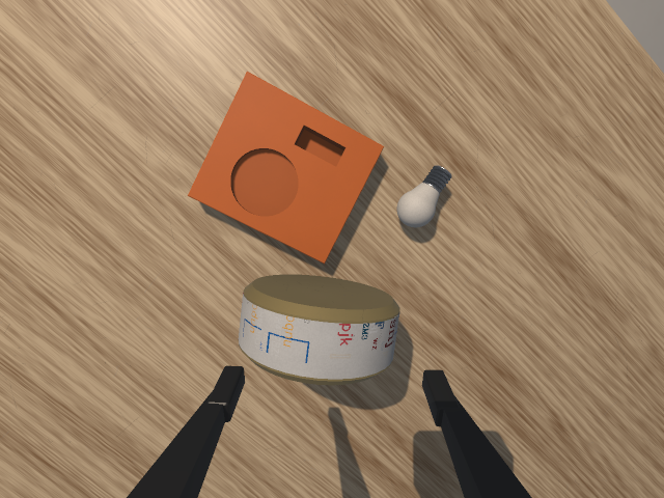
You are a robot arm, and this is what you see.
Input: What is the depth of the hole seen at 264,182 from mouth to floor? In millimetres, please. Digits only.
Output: 3
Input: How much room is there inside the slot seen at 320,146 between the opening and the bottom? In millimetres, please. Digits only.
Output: 10
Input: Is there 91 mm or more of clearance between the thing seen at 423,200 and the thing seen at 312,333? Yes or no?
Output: No
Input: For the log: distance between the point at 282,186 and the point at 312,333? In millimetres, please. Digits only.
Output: 101
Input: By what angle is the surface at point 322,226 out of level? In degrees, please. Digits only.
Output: 0
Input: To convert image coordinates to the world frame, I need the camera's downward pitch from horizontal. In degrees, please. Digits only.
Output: 83
